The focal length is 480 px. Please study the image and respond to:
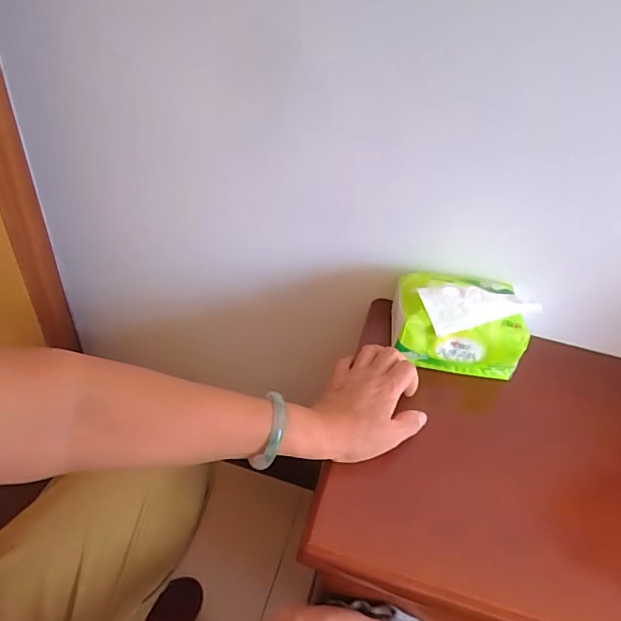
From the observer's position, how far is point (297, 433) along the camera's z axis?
417 mm

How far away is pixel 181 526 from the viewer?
0.54 m

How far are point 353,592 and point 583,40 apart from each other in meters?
0.46

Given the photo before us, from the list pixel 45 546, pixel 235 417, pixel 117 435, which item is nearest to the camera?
pixel 117 435

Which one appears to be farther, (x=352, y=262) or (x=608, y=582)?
(x=352, y=262)

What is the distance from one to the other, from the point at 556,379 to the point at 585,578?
0.22m

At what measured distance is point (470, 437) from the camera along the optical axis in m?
0.52

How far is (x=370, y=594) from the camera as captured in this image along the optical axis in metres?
0.43

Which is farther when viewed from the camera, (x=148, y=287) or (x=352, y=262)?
(x=148, y=287)

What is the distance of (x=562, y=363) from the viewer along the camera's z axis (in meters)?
0.58

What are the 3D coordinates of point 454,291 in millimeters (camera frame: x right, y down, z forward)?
(152, -20, 510)

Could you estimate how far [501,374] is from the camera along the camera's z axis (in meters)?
0.54

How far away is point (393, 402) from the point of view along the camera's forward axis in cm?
45.5

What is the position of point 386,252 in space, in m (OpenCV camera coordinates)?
(0.094, -0.073, 0.600)

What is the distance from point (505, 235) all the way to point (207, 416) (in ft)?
1.20

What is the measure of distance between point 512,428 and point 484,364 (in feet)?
0.24

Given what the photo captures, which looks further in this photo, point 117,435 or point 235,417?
point 235,417

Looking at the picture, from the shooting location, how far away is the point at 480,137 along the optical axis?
392 millimetres

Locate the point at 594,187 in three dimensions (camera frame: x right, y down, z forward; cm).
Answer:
(27.3, -11.8, 46.5)

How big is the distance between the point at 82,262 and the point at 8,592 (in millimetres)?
481

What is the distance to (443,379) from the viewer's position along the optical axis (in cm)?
54.4

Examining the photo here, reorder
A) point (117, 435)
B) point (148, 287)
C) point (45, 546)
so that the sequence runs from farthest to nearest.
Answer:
1. point (148, 287)
2. point (45, 546)
3. point (117, 435)

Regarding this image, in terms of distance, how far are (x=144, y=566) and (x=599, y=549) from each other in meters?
0.45
